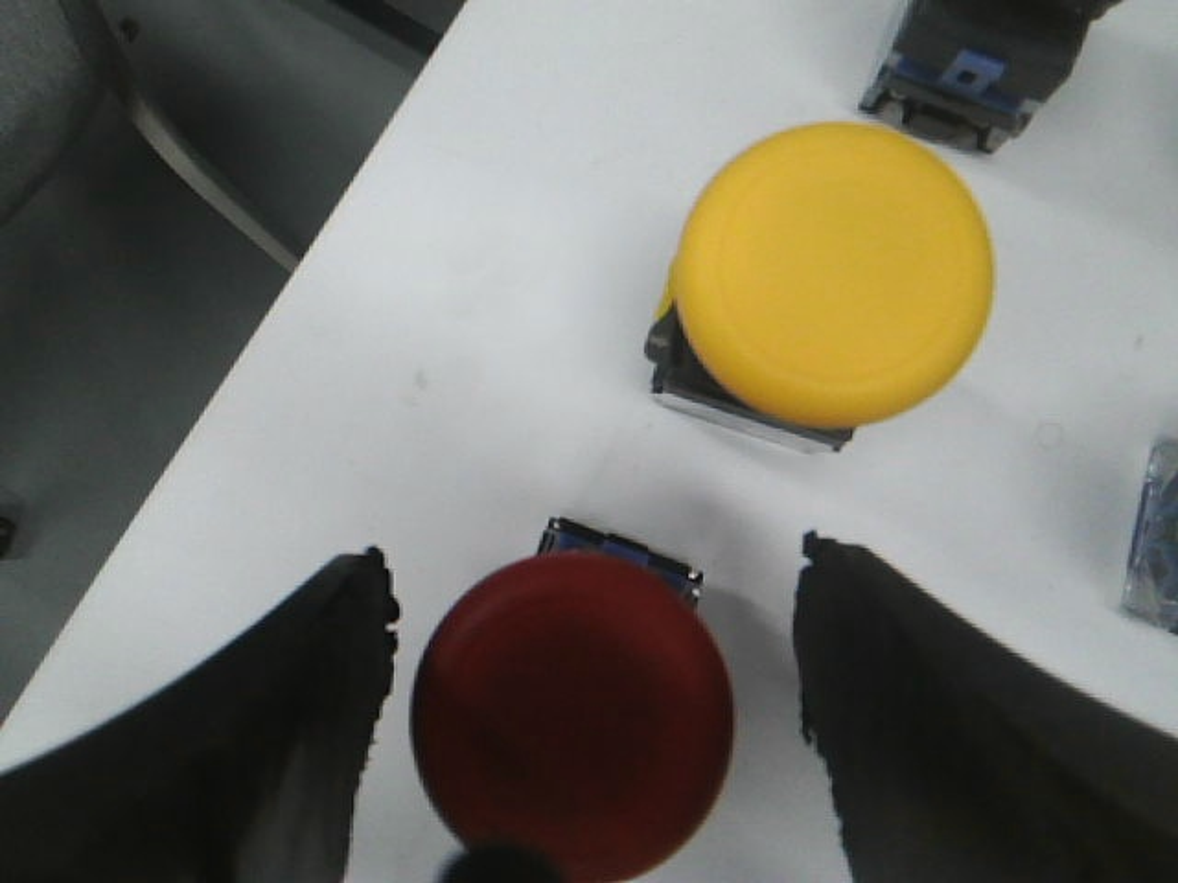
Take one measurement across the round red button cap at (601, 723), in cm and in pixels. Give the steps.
True size ≈ 3.8 cm
Opposite edges: (423, 655), (724, 770)
Apparent size = √((724 − 423)² + (770 − 655)²) = 322 px
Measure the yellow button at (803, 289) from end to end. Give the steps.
True size ≈ 3.8 cm
Opposite edges: (693, 345), (975, 204)
Apparent size = √((975 − 693)² + (345 − 204)²) = 315 px
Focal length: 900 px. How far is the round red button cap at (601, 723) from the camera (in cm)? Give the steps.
Depth = focal length × true size ÷ apparent size = 900 × 3.8 ÷ 322 = 10.6 cm
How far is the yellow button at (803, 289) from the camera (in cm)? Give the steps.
Depth = focal length × true size ÷ apparent size = 900 × 3.8 ÷ 315 = 10.9 cm
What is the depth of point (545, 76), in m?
0.19
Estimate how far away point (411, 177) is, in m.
0.19
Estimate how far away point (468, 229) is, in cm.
19.0
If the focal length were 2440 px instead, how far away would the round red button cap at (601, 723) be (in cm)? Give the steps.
Depth = focal length × true size ÷ apparent size = 2440 × 3.8 ÷ 322 = 28.8 cm
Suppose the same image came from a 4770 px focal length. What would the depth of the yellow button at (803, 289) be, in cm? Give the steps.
Depth = focal length × true size ÷ apparent size = 4770 × 3.8 ÷ 315 = 57.5 cm
